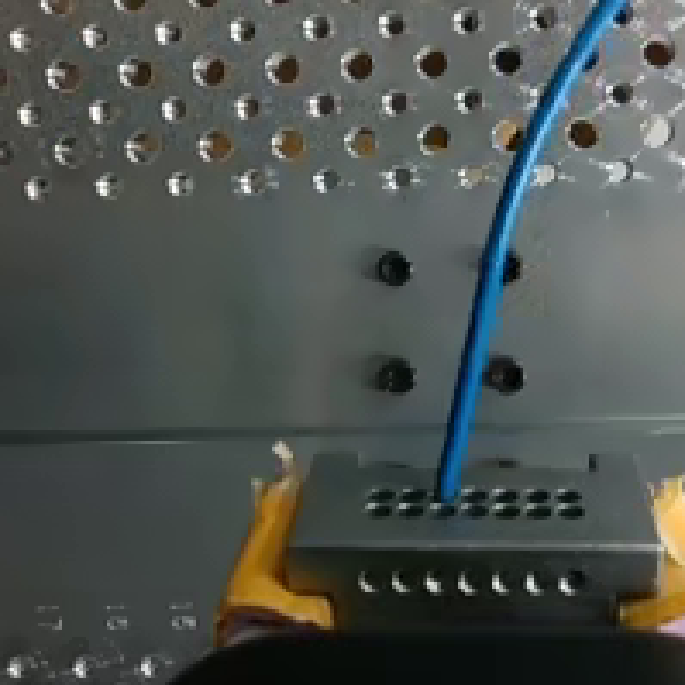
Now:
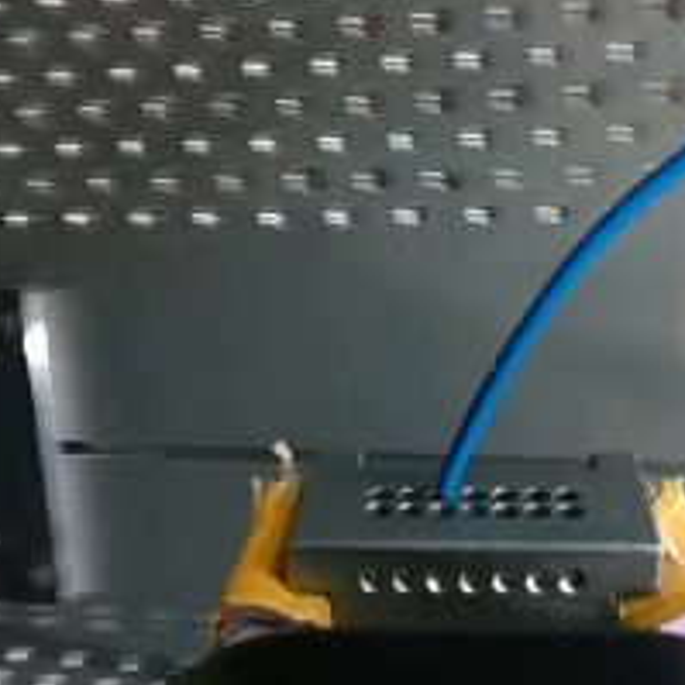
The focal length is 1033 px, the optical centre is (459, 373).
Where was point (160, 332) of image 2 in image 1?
out of view
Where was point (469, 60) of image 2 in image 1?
out of view
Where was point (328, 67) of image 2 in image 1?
out of view
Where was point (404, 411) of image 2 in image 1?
out of view
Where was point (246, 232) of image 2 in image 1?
out of view
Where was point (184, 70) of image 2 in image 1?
out of view
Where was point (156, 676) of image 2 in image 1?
out of view
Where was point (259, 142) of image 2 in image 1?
out of view
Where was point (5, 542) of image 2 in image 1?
out of view
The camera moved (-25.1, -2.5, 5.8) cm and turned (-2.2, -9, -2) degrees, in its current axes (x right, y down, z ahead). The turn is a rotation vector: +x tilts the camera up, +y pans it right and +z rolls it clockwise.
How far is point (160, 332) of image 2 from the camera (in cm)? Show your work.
In image 1: out of view, so can't triangulate
Depth by eye ≈ 30.7 cm
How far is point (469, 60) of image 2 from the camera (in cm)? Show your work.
In image 1: out of view, so can't triangulate
Depth by eye ≈ 27.3 cm
